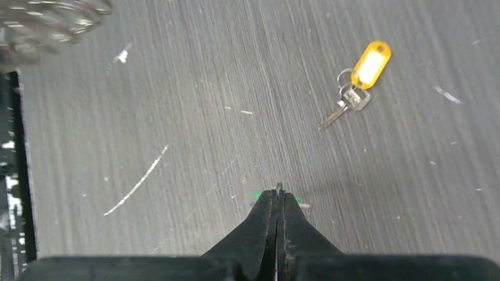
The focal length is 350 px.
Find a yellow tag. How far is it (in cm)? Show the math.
Location: (372, 64)
Endpoints: (360, 58), (382, 72)
Size in the image = sqrt((382 - 360)^2 + (72 - 58)^2) = 26 px
Physical size ≈ 2.2 cm
Depth = focal length * physical size / size in the image = 350 * 2.2 / 26 = 29.6 cm
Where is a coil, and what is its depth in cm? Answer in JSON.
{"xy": [73, 4], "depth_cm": 33.2}
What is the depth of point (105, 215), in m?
0.298
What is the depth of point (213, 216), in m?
0.293
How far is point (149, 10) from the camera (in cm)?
32.7
